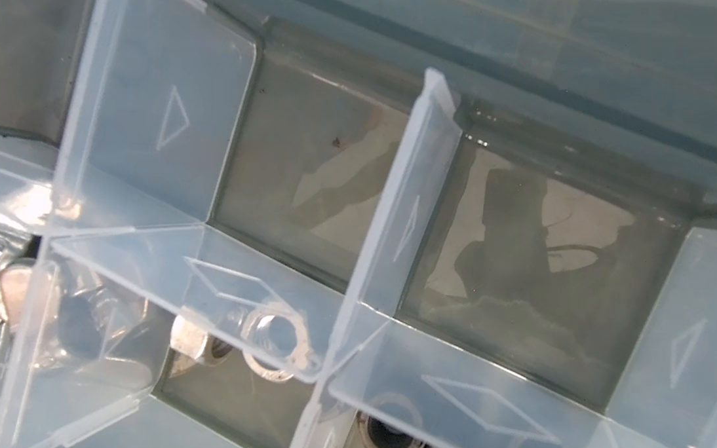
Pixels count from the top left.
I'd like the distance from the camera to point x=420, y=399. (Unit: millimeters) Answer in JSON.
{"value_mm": 98}
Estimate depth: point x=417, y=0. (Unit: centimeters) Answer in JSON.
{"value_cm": 14.1}
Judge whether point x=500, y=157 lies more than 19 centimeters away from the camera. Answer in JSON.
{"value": false}
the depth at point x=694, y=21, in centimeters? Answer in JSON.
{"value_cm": 11.4}
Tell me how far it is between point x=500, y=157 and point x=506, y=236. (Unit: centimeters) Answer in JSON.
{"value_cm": 2.3}
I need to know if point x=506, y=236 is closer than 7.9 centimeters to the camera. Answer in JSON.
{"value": false}
